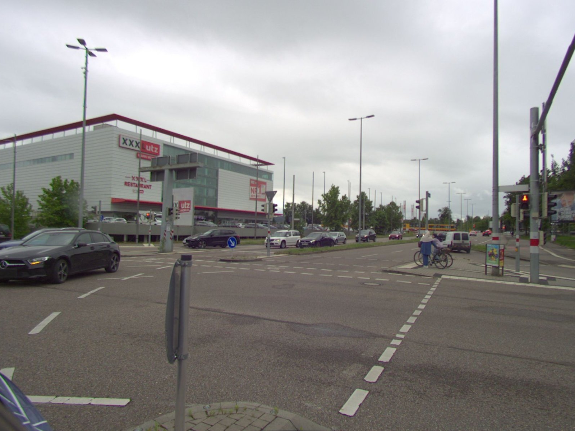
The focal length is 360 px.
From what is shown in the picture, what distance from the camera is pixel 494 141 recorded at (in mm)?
14597

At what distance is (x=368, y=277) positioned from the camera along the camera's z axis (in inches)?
499

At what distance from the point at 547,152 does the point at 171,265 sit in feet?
52.6

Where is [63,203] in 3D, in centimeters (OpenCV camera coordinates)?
(-2666, -140, 4320)

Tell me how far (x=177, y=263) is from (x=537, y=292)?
47.6 feet

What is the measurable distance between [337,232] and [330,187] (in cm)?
897

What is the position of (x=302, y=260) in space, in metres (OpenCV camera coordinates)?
(0.85, 2.44, 19.86)

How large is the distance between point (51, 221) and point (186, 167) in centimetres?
2895

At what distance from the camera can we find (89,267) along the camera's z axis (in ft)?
36.5

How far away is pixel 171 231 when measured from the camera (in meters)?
25.7

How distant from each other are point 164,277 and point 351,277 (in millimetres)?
6446

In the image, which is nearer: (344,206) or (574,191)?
(574,191)

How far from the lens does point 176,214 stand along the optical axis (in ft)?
82.7

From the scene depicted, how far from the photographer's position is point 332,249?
27.6 m

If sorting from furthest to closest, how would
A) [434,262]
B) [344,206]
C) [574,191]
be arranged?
[344,206] > [574,191] > [434,262]

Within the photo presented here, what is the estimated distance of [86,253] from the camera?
435 inches

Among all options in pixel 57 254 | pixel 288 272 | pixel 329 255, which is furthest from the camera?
pixel 329 255

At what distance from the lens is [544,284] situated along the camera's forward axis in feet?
41.3

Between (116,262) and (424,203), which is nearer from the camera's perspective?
(116,262)

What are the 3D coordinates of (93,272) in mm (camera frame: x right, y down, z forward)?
(-6685, 1914, 12546)

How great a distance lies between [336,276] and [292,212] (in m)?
42.9

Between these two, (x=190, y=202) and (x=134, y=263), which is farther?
(x=190, y=202)

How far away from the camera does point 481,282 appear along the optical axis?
41.6 feet
